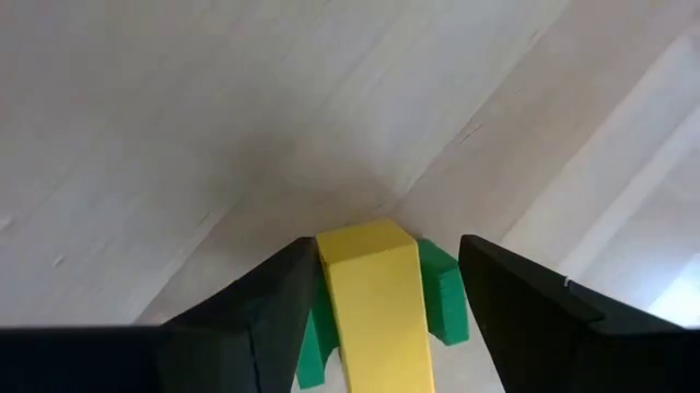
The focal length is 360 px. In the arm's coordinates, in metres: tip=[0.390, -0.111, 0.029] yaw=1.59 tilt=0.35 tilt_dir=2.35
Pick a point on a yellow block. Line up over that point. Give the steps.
Yellow block: pixel (372, 300)
Where the gripper would land: (380, 257)
Offset right in the picture ≈ -0.002 m
Offset up in the picture ≈ -0.014 m
Picture right, in the arm's axes = (cos(yaw), sin(yaw)) = (cos(1.59), sin(1.59)) = (-0.019, 1.000)
Picture up, in the arm's axes = (-sin(yaw), cos(yaw)) = (-1.000, -0.019)
Move = offset right * picture right + offset up * picture up = -0.002 * (-0.019, 1.000) + (-0.014) * (-1.000, -0.019) = (0.014, -0.002) m
New position = tip + move = (0.390, -0.111) + (0.014, -0.002) = (0.404, -0.113) m
Distance to move = sqrt(0.014^2 + (-0.002)^2) = 0.014 m
Lined up before moving (within 0.02 m)? 0.014 < 0.02, so yes
